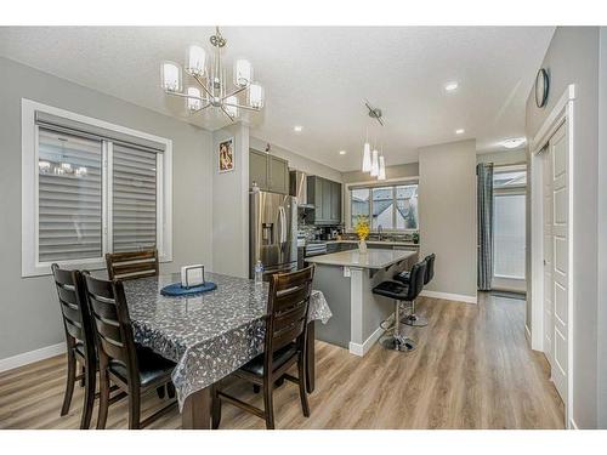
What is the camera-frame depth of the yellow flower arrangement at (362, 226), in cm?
340.0
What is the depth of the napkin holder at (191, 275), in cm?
192.7
